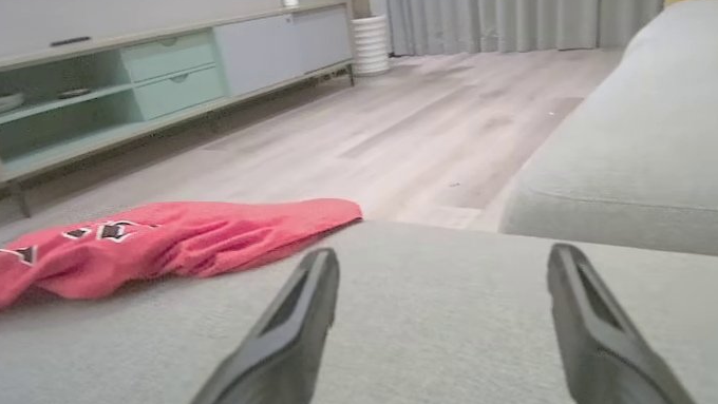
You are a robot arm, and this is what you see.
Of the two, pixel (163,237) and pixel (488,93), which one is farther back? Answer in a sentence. For pixel (163,237) versus pixel (488,93), the deeper object is pixel (488,93).
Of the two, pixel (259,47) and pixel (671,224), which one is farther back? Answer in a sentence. For pixel (259,47) versus pixel (671,224), the deeper object is pixel (259,47).
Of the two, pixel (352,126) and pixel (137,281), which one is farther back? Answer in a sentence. For pixel (352,126) versus pixel (137,281), the deeper object is pixel (352,126).
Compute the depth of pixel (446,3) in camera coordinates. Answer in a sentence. The camera sees pixel (446,3) at a depth of 3.94 m.
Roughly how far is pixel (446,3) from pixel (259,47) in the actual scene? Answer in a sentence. Measured in 3D, the distance from pixel (446,3) to pixel (259,47) is 1.87 m.
